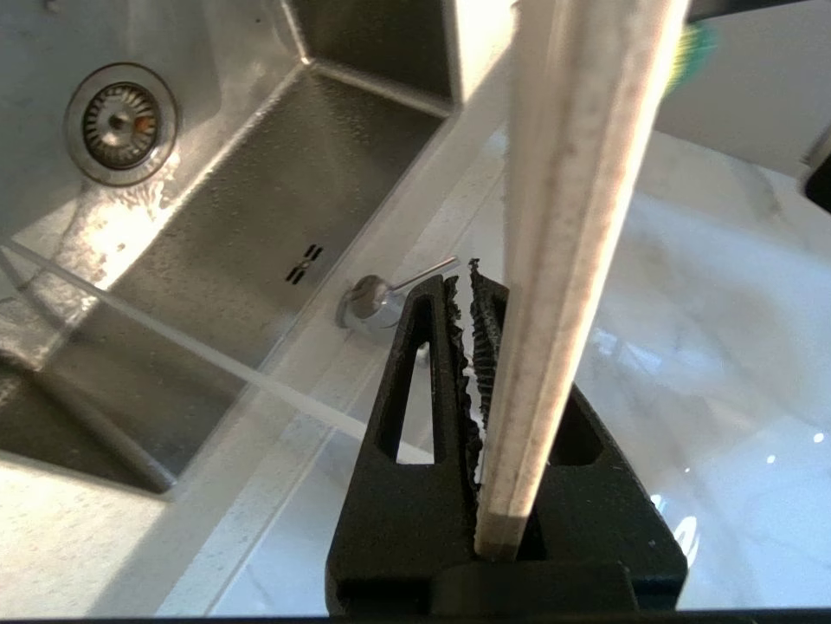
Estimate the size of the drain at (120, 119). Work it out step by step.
Real span ≈ 11.2 cm
Endpoints: (120, 63), (120, 185)
Apparent span = 185 − 63 = 122 px
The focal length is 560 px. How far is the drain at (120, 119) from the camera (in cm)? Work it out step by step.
Depth = focal length × real span / apparent span = 560 × 11.2 / 122 = 51.4 cm
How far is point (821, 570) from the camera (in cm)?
48.9
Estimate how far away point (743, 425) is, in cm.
55.0
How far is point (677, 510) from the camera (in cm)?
52.5
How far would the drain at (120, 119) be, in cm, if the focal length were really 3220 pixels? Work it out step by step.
Depth = focal length × real span / apparent span = 3220 × 11.2 / 122 = 295.6 cm
